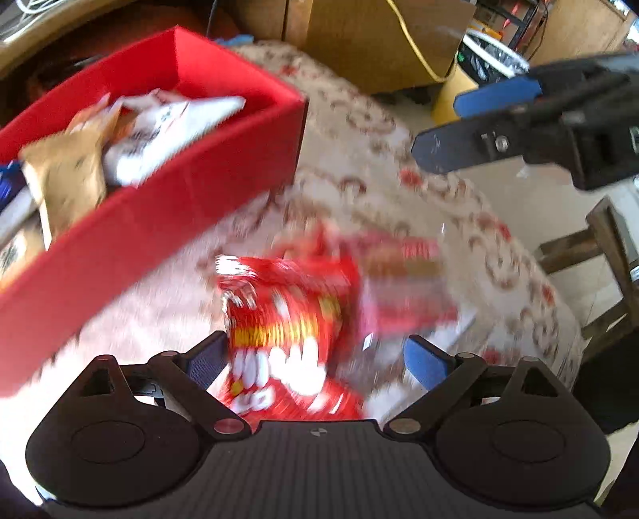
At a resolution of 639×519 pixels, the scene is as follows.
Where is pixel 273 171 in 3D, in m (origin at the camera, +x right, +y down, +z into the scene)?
(-0.028, -0.060, 0.174)

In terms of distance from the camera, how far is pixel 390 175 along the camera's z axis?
0.218 metres

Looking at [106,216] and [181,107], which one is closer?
[106,216]

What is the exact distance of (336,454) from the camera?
0.051 metres

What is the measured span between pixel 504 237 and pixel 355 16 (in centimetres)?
35.3

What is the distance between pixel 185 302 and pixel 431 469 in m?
0.149

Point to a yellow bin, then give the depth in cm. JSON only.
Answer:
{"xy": [464, 79], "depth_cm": 52.6}

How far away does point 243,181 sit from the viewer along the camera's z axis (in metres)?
0.161

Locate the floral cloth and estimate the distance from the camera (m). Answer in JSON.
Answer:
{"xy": [380, 168], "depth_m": 0.219}

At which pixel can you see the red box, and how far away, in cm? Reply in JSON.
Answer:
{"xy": [167, 208], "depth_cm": 13.0}

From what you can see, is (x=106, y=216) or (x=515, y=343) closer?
(x=106, y=216)

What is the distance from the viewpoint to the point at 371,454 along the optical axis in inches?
2.00

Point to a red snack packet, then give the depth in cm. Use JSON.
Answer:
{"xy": [283, 331], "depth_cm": 14.2}

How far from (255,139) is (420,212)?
0.426 feet

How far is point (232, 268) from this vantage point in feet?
0.464

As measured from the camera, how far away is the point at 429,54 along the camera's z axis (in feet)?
1.437

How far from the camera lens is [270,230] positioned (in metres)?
0.183

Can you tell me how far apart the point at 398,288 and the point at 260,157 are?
0.336 feet

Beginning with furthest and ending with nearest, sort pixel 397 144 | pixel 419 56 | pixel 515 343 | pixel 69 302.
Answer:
1. pixel 419 56
2. pixel 397 144
3. pixel 515 343
4. pixel 69 302

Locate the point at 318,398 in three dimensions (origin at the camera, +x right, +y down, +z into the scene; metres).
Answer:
(-0.001, 0.065, 0.140)

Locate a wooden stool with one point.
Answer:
(611,241)

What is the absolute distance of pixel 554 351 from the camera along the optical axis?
0.182m
